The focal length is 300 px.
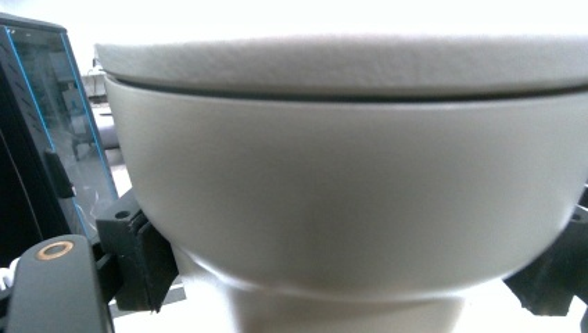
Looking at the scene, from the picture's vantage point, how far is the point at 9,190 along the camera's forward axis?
0.90 m

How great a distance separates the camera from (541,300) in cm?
7.8

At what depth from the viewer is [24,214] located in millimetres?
933

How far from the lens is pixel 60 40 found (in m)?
1.27

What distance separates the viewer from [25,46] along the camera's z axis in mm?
1015

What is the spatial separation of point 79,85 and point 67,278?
1659 millimetres

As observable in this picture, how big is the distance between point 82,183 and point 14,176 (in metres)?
0.38

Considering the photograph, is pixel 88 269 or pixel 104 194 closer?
pixel 88 269

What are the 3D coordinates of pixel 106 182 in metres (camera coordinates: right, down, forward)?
(-0.965, 0.080, 1.536)

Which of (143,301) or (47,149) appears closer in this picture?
(143,301)

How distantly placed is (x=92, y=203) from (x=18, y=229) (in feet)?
1.34

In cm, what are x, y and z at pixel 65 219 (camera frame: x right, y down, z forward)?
(-82.0, 19.1, 107.1)

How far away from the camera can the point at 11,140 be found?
91.1 centimetres

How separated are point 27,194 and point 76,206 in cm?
25.1

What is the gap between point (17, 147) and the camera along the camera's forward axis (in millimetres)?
921

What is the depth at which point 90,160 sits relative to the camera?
1.38 metres

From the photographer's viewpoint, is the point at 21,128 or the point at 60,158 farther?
the point at 60,158

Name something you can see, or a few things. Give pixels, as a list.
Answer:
- jar (347, 181)
